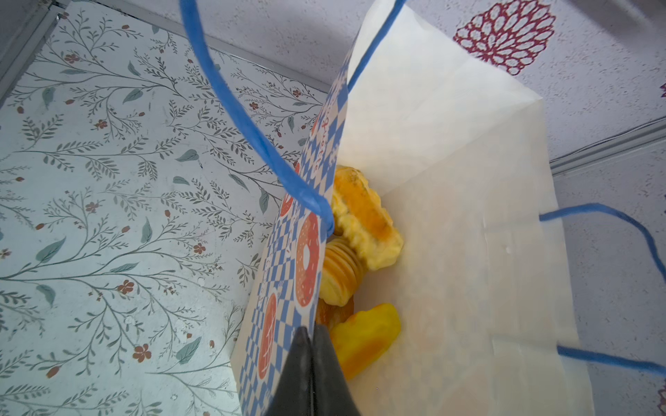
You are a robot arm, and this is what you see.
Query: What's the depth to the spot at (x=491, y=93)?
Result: 18.9 cm.
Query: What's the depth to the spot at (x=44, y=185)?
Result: 28.9 cm.
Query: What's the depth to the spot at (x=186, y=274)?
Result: 31.3 cm.
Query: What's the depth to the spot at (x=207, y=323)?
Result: 30.6 cm.
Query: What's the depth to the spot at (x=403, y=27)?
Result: 16.4 cm.
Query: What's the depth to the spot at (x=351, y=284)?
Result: 26.7 cm.
